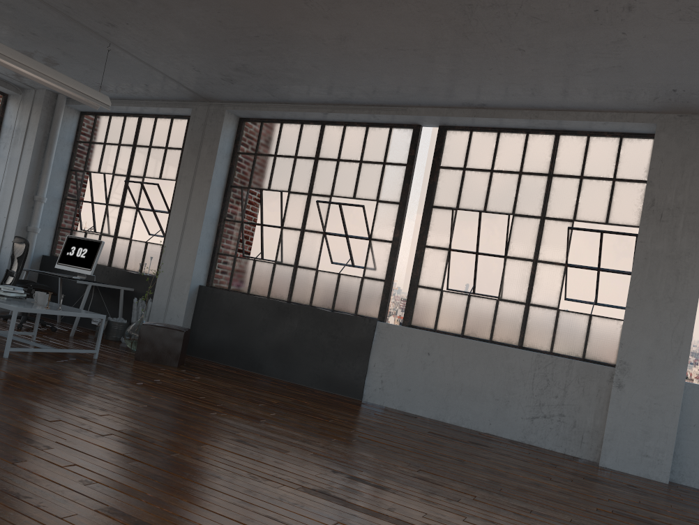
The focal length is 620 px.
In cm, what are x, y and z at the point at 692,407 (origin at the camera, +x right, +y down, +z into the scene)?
(302, 128, 540)

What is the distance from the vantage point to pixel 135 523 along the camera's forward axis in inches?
93.2

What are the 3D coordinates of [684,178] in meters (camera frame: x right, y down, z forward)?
(3.00, -0.75, 5.55)

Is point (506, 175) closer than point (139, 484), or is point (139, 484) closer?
point (139, 484)

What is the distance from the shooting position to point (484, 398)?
6193 millimetres

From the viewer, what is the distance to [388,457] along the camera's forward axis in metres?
4.28

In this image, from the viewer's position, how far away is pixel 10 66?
5.78 m

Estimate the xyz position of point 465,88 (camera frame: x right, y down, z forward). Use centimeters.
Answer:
(112, -168, 601)

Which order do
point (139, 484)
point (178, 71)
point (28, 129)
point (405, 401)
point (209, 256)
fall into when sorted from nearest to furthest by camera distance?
point (139, 484)
point (405, 401)
point (178, 71)
point (209, 256)
point (28, 129)

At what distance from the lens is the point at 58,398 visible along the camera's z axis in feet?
13.7

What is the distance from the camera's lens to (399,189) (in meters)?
7.11

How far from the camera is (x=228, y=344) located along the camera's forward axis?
25.0 ft

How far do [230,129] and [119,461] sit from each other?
5730 mm

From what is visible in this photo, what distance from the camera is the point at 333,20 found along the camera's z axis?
5.13 m

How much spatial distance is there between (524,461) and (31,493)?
3818 mm

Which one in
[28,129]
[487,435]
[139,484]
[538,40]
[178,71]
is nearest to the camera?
[139,484]

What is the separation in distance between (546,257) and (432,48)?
2404 mm

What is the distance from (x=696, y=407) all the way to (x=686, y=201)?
182 cm

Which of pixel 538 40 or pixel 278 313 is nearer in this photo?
pixel 538 40

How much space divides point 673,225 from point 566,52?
1878 millimetres

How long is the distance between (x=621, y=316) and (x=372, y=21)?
82.7 feet

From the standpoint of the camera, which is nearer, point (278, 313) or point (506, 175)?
point (506, 175)

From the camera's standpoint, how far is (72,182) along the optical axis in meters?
9.51
